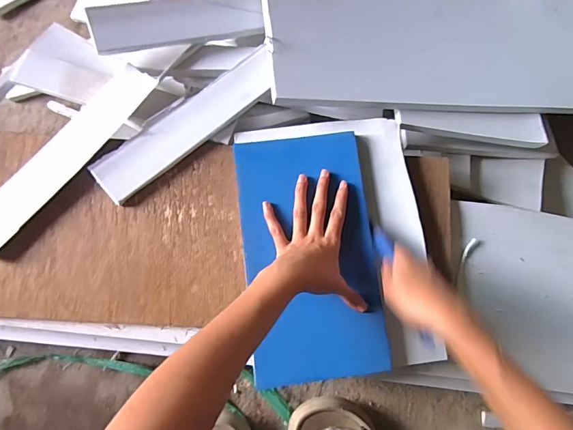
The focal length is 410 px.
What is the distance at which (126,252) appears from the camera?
1.679 feet

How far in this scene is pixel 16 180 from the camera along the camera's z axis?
0.522 meters

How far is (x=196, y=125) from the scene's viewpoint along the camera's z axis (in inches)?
20.89

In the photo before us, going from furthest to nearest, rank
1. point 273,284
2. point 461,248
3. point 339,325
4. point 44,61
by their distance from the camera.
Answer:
1. point 44,61
2. point 461,248
3. point 339,325
4. point 273,284

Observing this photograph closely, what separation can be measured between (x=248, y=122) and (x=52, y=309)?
0.337 meters

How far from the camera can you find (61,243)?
0.516 m

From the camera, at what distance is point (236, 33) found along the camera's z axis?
548mm

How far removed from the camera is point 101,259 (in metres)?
0.511

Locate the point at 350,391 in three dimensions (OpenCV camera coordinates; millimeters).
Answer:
(86, 237, 542)

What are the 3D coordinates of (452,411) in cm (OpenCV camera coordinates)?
(22.2, 26.2, 52.7)

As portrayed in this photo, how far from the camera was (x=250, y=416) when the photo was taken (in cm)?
54.3

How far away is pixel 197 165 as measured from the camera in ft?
1.735

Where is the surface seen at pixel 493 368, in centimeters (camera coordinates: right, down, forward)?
(16.2, 12.0, 30.5)

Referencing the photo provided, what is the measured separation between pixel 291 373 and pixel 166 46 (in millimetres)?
426

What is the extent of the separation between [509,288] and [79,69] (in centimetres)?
62.3

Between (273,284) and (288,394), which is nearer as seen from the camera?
(273,284)

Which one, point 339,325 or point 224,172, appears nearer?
point 339,325

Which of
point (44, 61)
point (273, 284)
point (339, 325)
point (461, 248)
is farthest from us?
point (44, 61)

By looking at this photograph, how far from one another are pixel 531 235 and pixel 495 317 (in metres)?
0.115

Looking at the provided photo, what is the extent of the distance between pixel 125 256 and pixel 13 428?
0.282 metres

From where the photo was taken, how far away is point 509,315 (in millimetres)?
495

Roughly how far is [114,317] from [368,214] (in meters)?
0.327

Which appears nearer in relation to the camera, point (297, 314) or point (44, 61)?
point (297, 314)
